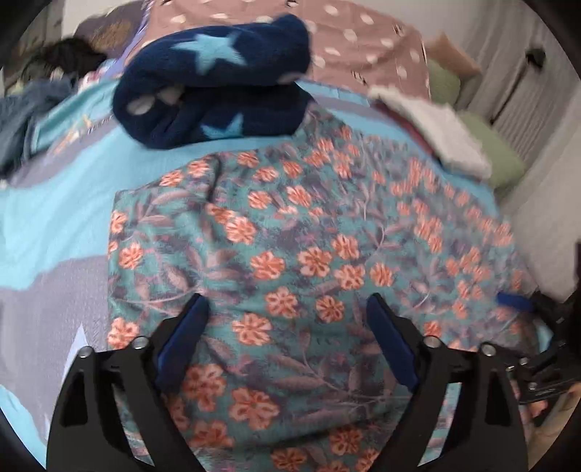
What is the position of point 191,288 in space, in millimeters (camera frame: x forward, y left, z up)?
(102, 47, -26)

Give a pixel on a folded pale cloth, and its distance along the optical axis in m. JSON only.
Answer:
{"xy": [435, 127], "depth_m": 0.292}

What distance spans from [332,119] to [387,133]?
0.453ft

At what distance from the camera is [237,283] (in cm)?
11.0

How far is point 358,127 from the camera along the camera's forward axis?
266 millimetres

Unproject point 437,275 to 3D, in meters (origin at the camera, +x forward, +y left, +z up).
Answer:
(0.147, -0.119, -0.031)

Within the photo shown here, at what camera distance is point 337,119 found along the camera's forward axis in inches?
8.16

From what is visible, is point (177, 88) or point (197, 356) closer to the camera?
point (197, 356)

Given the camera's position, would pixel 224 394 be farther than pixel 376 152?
No

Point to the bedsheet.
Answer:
[54,203]

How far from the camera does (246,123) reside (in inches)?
6.66

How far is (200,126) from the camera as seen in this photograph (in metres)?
0.158

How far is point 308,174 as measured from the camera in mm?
173

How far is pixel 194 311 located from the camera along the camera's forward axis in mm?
88

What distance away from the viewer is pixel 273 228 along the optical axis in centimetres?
13.5

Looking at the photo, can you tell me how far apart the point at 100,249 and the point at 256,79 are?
15.7 cm

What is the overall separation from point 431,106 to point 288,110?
1.430 feet

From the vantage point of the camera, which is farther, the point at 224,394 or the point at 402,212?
the point at 402,212

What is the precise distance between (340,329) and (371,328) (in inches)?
0.66
